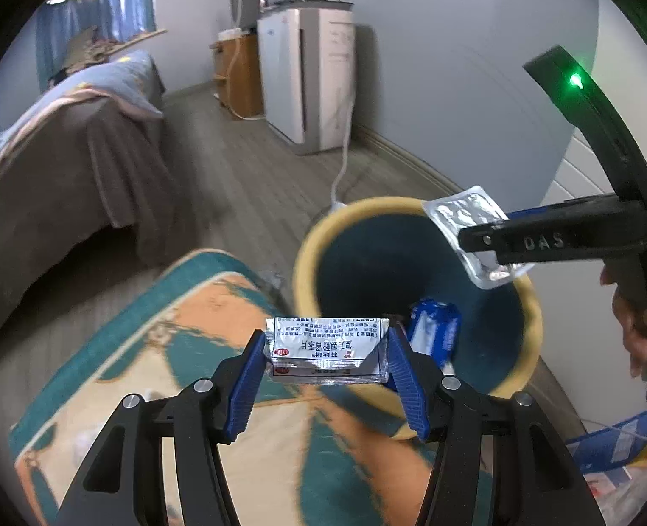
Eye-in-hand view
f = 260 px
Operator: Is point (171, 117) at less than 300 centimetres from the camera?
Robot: Yes
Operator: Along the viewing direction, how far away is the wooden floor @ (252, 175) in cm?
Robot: 84.0 centimetres
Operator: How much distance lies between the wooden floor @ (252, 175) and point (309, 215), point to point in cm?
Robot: 30.5 centimetres
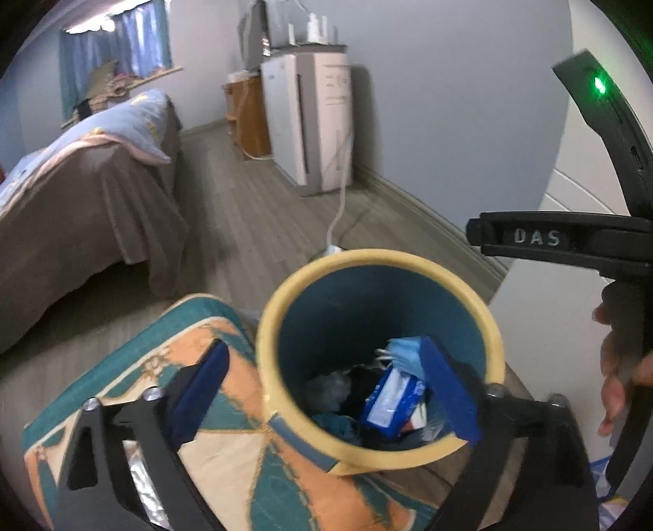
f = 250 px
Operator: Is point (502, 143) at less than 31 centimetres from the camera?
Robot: No
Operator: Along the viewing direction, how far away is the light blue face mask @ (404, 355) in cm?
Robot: 33.2 centimetres
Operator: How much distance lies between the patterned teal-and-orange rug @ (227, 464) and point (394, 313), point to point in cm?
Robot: 30.0 centimetres
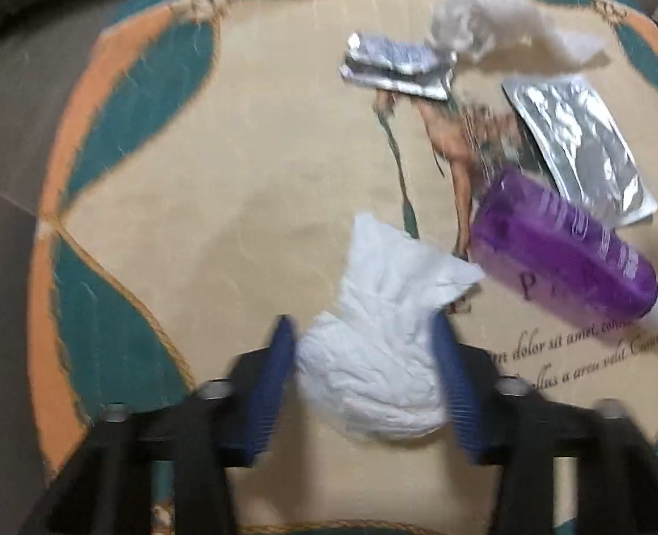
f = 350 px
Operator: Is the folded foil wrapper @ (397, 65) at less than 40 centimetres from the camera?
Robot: Yes
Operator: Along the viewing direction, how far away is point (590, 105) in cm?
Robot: 14.4 centimetres
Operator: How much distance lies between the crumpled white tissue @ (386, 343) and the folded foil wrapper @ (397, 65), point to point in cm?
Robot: 13.0 centimetres
